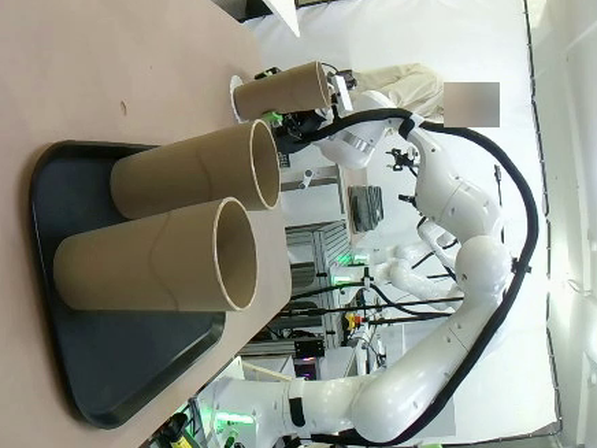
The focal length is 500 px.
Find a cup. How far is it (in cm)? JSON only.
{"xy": [182, 259], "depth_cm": 33.8}
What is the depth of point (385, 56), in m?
3.22
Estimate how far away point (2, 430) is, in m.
0.32
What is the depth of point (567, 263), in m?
3.64
